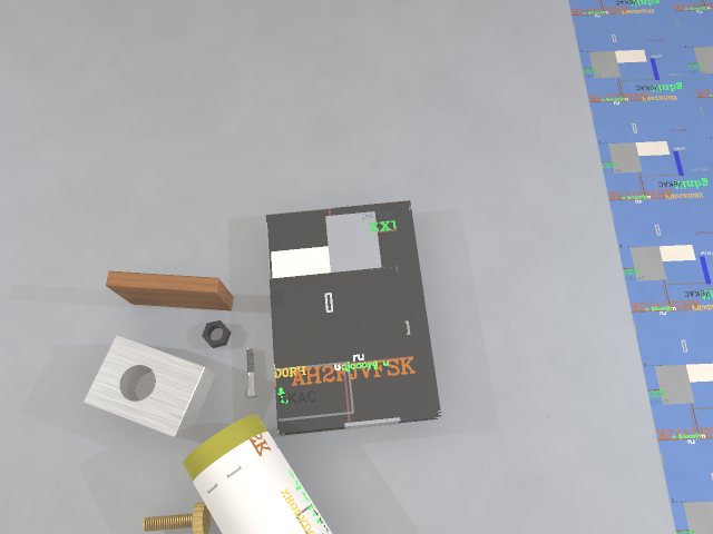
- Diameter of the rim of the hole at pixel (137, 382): 0.027 metres
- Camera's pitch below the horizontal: 71°
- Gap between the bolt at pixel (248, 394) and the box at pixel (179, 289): 0.037 metres
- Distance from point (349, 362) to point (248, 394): 0.084 metres
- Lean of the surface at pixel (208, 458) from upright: 74°
